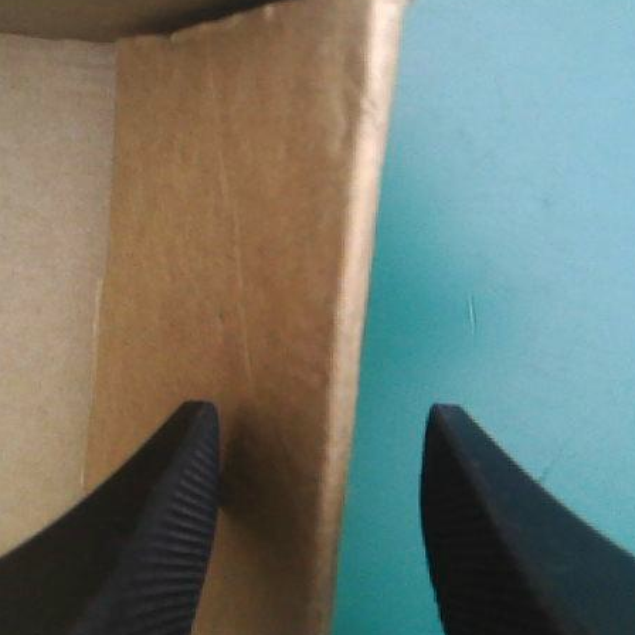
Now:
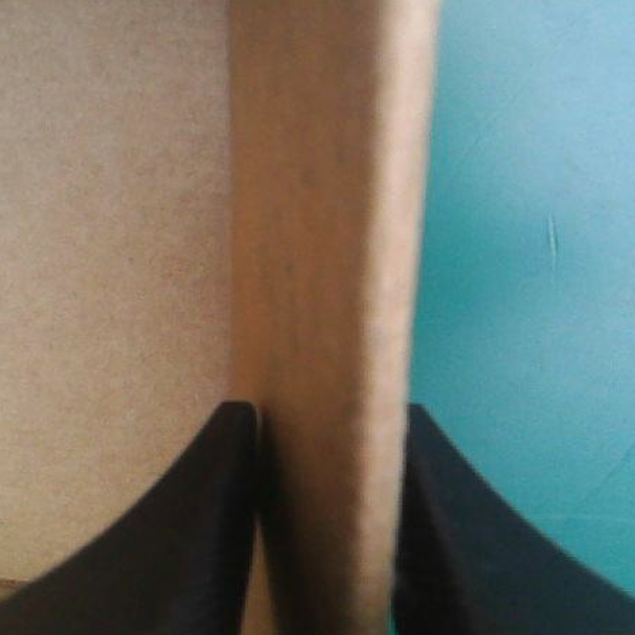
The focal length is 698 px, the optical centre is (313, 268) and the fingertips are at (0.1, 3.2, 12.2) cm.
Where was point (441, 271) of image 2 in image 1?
[380, 336]
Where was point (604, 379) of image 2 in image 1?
[512, 425]
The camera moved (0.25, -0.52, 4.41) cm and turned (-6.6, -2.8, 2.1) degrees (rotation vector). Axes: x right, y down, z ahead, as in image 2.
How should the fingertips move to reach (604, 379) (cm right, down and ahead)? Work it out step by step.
In image 1: (512, 425)
Lens distortion: small
Corrected for the turn = (512, 425) rotated by (6.6, 2.8, -2.1) degrees = (550, 336)
Parallax in x = 550 - 604 = -54 px
Pixels from centre = 550 - 313 = 237 px
Depth = (focal length × move right - pixels from centre × move ahead) / parallax = (698 × 0.25 - 237 × 4.41) / (-54) = (174.5 - 1045.17) / (-54) = -870.67 / (-54) = 16.1 cm
Right of the camera = (x - centre x) × depth / focal length = (604 - 313) × 16.1 / 698 = 6.7 cm
Down from the camera = (y - centre y) × depth / focal length = (379 - 268) × 16.1 / 698 = 2.6 cm
Offset = (right, down, depth) - fingertips = (6.7, 2.6, 16.1) - (0.1, 3.2, 12.2) = (6.6, -0.6, 3.9) cm
Between the fingers? no
